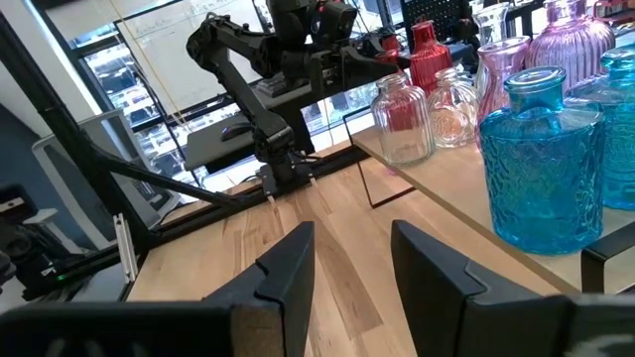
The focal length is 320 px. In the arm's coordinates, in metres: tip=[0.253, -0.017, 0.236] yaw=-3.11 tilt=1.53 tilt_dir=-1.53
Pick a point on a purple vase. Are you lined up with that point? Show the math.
Purple vase: at (576, 38)
Spot straight below the gripper: below the image
Offset right in the image ≈ 0.201 m
Offset up in the image ≈ 0.185 m
Image right, in the arm's axes = (cos(yaw), sin(yaw)) = (cos(-3.11), sin(-3.11)) = (-1.000, -0.032)
Image up, in the arm's axes = (-sin(yaw), cos(yaw)) = (0.032, -1.000)
Move = offset right * image right + offset up * image up = 0.201 * (-1.000, -0.032) + 0.185 * (0.032, -1.000) = (-0.195, -0.191) m
Goal = tip + move = (0.253, -0.017) + (-0.195, -0.191) = (0.058, -0.208) m
Length of the move = sqrt((-0.195)^2 + (-0.191)^2) = 0.273 m
Lined up (within 0.02 m)? 0.273 >= 0.02, so no
